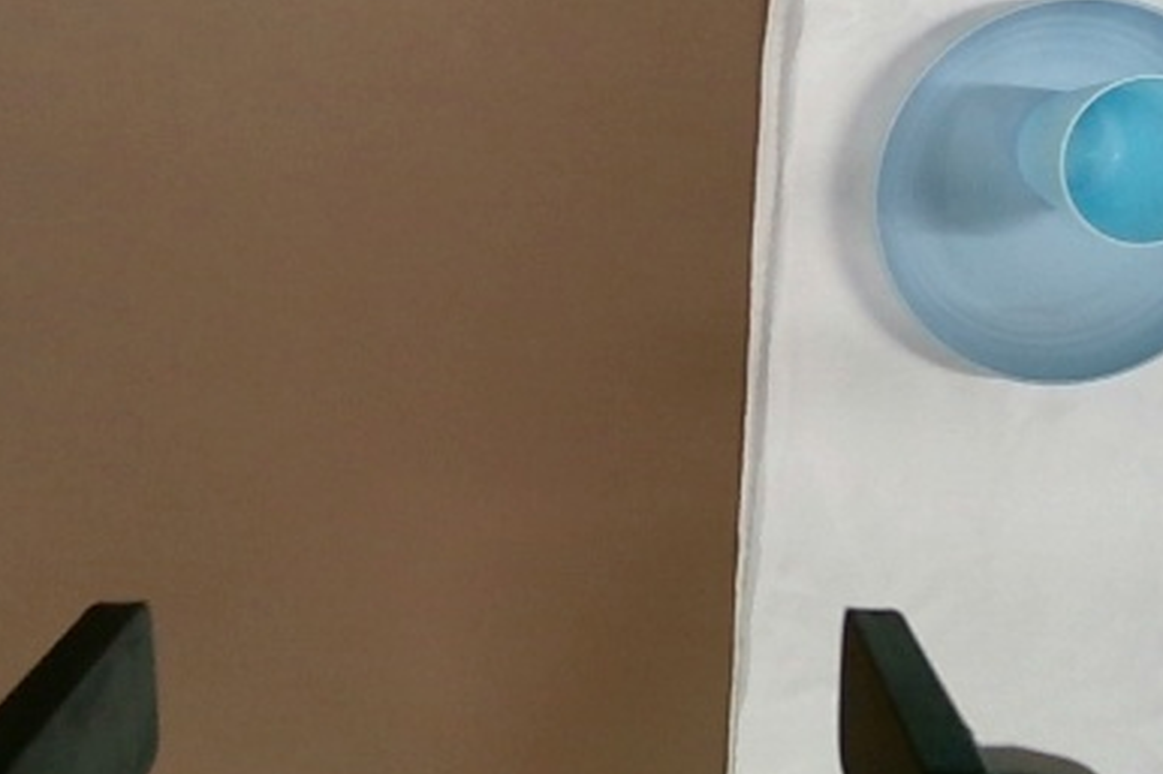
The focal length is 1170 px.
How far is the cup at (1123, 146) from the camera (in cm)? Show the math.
Real size ≈ 7.7 cm
Endpoints: (1123, 79), (1123, 242)
Size in pixels = 242 - 79 = 163 px
Depth = focal length * real size / size in pixels = 1170 * 7.7 / 163 = 55.3 cm
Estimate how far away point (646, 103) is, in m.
0.600
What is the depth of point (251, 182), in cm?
61.0
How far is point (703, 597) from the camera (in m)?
0.645
